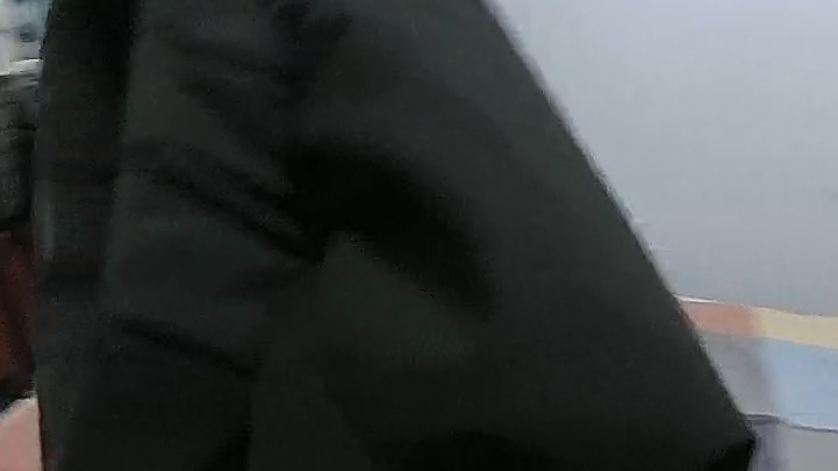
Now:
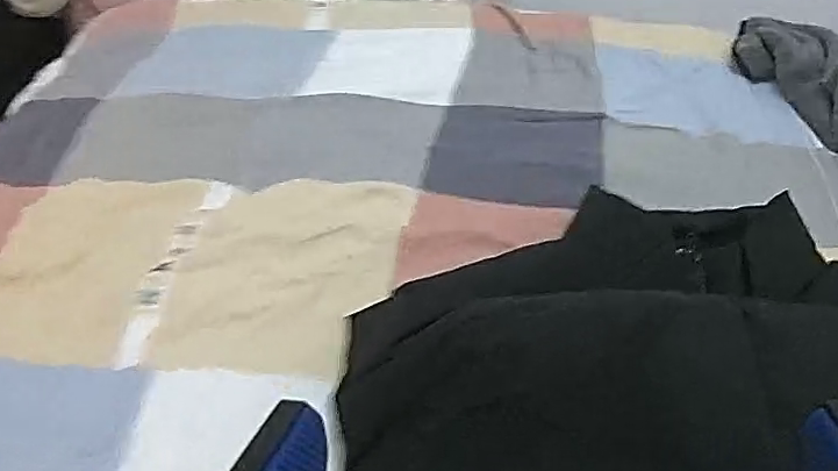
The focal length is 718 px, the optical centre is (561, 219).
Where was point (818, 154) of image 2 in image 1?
out of view
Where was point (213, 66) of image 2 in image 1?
hidden
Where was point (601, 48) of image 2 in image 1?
[768, 343]
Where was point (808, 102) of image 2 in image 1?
out of view
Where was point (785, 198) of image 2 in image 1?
out of view
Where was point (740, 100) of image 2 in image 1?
out of view
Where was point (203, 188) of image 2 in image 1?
hidden
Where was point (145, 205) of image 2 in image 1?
out of view
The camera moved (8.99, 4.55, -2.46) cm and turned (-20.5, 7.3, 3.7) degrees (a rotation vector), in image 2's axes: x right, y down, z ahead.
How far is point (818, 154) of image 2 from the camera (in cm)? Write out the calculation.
In image 1: out of view, so can't triangulate
Depth ≈ 77.8 cm
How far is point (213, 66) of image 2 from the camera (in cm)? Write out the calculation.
In image 1: hidden, so can't triangulate
Depth ≈ 78.8 cm
